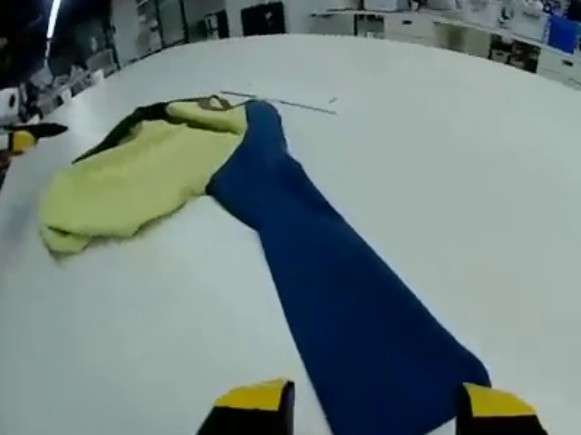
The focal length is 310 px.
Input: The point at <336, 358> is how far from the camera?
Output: Around 15.6 centimeters.
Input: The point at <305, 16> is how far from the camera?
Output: Around 253.8 centimeters.
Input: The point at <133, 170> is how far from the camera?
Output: Around 35.7 centimeters.
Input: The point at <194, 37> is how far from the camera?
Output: Around 475.2 centimeters.
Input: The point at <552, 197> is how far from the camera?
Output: Around 21.8 centimeters.
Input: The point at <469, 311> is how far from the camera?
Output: Around 15.5 centimeters.
